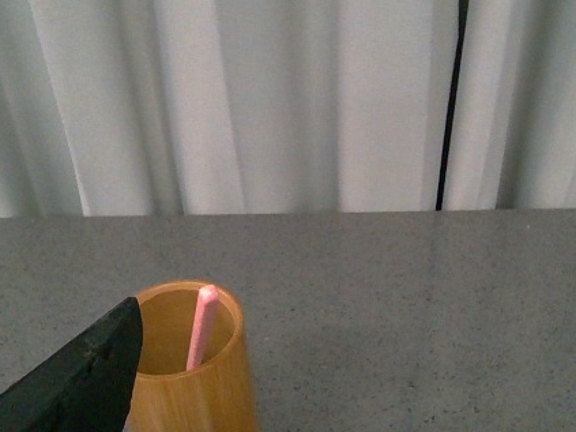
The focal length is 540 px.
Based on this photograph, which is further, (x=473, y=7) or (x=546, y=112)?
(x=546, y=112)

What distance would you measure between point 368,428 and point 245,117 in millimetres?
351

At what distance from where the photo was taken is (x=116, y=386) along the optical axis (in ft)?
0.30

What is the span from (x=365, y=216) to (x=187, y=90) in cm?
25.5

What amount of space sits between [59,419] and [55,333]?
18.65 inches

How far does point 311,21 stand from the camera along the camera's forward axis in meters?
0.57

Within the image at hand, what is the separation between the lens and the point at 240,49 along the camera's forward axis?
562 mm

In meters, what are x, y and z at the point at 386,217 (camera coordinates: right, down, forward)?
(0.119, 0.001, 0.654)

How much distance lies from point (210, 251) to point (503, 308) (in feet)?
1.02

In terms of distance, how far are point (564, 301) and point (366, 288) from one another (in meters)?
0.19

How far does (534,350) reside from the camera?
0.46m

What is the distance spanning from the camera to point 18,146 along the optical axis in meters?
0.68

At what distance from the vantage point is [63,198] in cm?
72.0

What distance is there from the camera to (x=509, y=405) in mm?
417

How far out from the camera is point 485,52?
55.9 centimetres

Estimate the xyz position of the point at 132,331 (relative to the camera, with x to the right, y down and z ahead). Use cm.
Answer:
(-2.8, 2.1, 9.9)

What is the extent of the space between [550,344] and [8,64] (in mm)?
643

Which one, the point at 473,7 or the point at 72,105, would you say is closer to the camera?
the point at 473,7

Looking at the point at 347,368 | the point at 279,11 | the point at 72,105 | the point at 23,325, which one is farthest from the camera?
the point at 72,105

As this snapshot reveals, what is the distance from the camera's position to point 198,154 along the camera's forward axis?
2.088 ft

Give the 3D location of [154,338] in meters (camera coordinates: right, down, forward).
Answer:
(-0.086, 0.079, 0.357)

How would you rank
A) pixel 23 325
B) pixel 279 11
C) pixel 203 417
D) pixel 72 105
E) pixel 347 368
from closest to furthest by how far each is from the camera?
pixel 203 417 → pixel 347 368 → pixel 23 325 → pixel 279 11 → pixel 72 105
